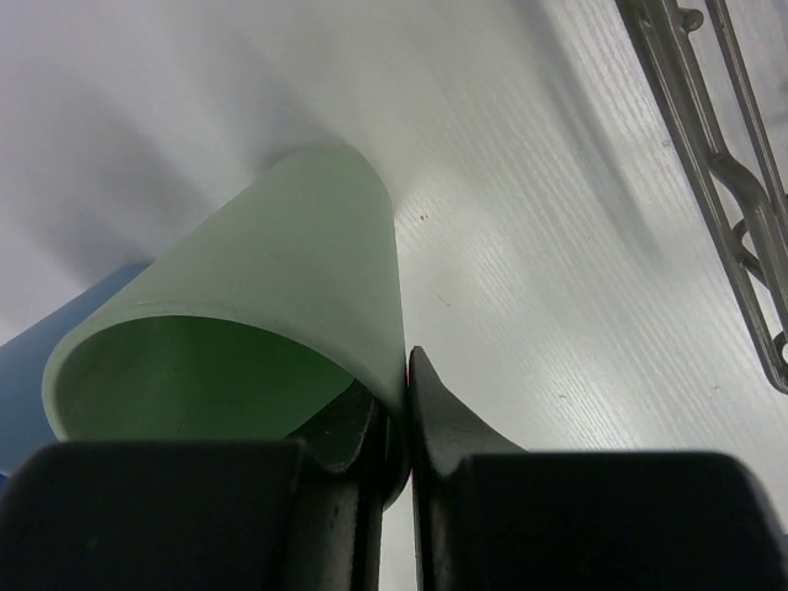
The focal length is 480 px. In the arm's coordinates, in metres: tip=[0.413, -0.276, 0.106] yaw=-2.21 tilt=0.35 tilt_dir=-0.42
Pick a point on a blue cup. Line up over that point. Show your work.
Blue cup: at (26, 431)
Spot straight below the gripper: (412, 236)
Offset right in the image ≈ -0.114 m
Offset up in the image ≈ -0.019 m
Image right, in the arm's axes = (cos(yaw), sin(yaw)) = (cos(-2.21), sin(-2.21)) = (-0.597, -0.803)
Image up, in the arm's axes = (-sin(yaw), cos(yaw)) = (0.803, -0.597)
Move = offset right × image right + offset up × image up = -0.114 × (-0.597, -0.803) + (-0.019) × (0.803, -0.597) = (0.053, 0.103) m
New position = tip + move = (0.413, -0.276) + (0.053, 0.103) = (0.466, -0.173) m
Distance to move = √(0.053² + 0.103²) = 0.116 m
Lined up already (within 0.02 m)? 0.116 ≥ 0.02, so no
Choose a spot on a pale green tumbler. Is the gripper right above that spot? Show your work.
Pale green tumbler: at (259, 319)
Spot straight below the gripper: (412, 236)
Offset right in the image ≈ -0.021 m
Offset up in the image ≈ 0.043 m (as if seen from straight overhead; perspective puts the point's pixel below the landing spot)
Image right, in the arm's axes = (cos(yaw), sin(yaw)) = (cos(-2.21), sin(-2.21)) = (-0.597, -0.803)
Image up, in the arm's axes = (-sin(yaw), cos(yaw)) = (0.803, -0.597)
Move = offset right × image right + offset up × image up = -0.021 × (-0.597, -0.803) + 0.043 × (0.803, -0.597) = (0.047, -0.009) m
New position = tip + move = (0.413, -0.276) + (0.047, -0.009) = (0.460, -0.285) m
Distance to move = √(0.047² + (-0.009)²) = 0.048 m
Lined up (within 0.02 m)? 0.048 ≥ 0.02, so no
